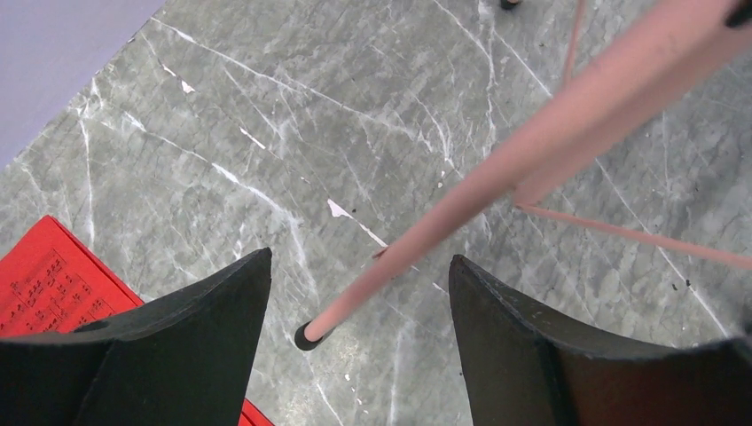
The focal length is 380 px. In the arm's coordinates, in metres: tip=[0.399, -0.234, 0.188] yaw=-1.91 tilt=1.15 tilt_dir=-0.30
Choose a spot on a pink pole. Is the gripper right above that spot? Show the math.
Pink pole: pixel (677, 27)
Going straight down, the gripper lands at: (389, 291)
Offset right in the image ≈ 0.086 m
Offset up in the image ≈ 0.046 m
Image right, in the arm's axes = (cos(yaw), sin(yaw)) = (cos(-1.91), sin(-1.91)) = (-0.333, -0.943)
Image up, in the arm's axes = (-sin(yaw), cos(yaw)) = (0.943, -0.333)
Move = offset right × image right + offset up × image up = 0.086 × (-0.333, -0.943) + 0.046 × (0.943, -0.333) = (0.015, -0.096) m
Goal = tip + move = (0.399, -0.234) + (0.015, -0.096) = (0.414, -0.330) m
Length of the move = √(0.015² + (-0.096)²) = 0.097 m
Lined up (within 0.02 m)? 0.097 ≥ 0.02, so no
